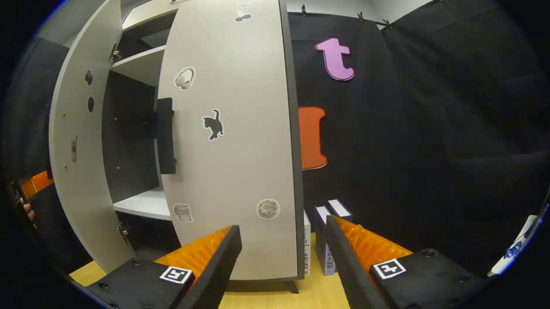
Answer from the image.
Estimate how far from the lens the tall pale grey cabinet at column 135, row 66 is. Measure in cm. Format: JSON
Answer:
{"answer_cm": 37.5}
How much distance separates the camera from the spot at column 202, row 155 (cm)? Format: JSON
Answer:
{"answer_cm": 30.8}
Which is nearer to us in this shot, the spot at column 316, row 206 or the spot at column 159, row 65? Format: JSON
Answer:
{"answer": "spot at column 159, row 65"}
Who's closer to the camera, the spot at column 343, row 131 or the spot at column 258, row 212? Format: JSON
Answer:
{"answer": "spot at column 258, row 212"}
